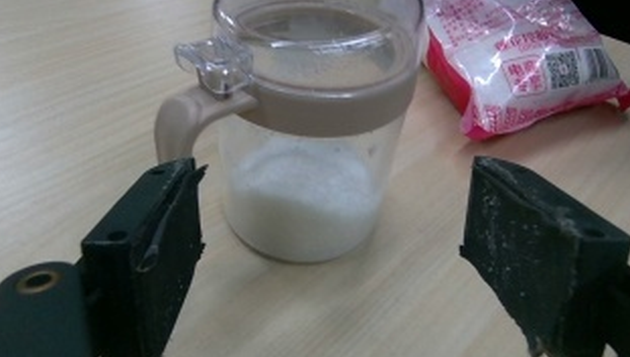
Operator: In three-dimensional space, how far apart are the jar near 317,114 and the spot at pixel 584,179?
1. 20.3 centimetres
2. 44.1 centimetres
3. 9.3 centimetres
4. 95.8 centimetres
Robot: 1. 20.3 centimetres
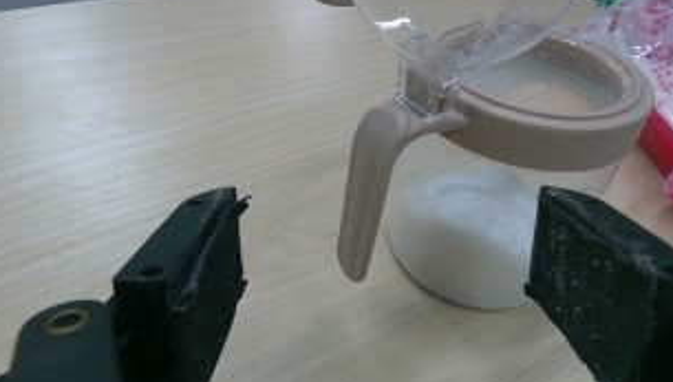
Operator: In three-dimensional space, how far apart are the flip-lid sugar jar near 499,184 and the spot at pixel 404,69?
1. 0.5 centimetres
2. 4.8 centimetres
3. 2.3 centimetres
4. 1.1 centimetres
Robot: 2. 4.8 centimetres
